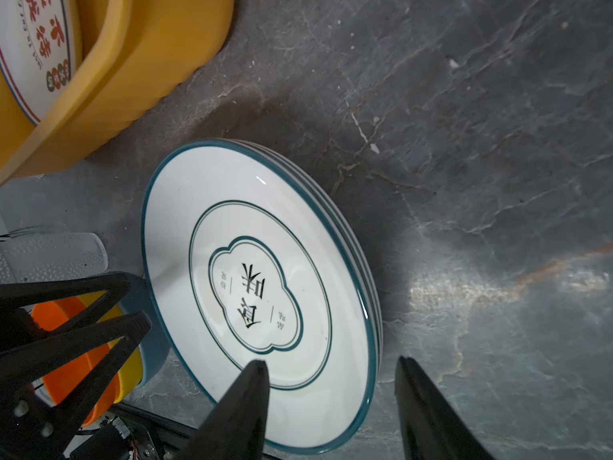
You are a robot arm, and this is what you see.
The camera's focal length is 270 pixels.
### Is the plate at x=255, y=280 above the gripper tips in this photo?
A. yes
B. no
A

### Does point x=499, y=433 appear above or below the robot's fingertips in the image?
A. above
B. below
B

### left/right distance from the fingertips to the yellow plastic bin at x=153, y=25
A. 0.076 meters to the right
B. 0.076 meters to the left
B

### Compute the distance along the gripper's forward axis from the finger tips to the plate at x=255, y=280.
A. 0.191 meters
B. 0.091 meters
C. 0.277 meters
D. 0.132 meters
B

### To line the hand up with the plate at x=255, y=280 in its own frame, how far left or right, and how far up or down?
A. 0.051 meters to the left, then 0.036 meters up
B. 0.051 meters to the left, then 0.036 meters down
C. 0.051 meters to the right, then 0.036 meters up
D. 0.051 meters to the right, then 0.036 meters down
B

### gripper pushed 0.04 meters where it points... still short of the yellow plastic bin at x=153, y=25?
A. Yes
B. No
A

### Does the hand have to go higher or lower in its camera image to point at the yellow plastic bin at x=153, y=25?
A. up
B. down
A

